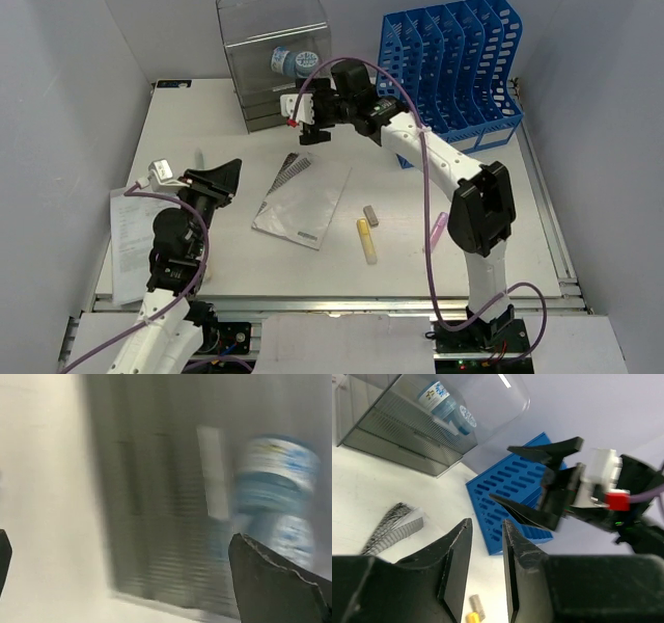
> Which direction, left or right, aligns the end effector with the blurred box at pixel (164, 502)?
Right!
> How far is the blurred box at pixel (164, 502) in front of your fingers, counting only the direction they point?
Still 14.0 centimetres.
